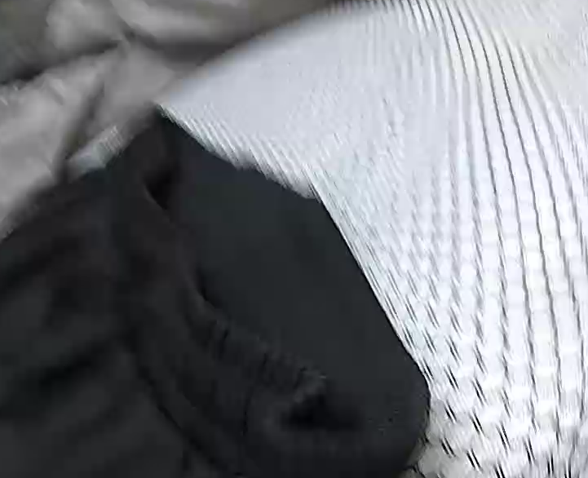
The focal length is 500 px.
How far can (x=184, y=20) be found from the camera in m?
0.504

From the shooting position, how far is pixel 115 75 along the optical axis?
55.1 centimetres

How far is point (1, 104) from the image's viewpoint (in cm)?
62.3

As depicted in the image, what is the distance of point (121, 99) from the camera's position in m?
0.555

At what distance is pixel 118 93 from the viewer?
55.4 cm

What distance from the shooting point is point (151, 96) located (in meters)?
0.551

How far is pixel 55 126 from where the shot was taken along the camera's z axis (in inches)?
22.02
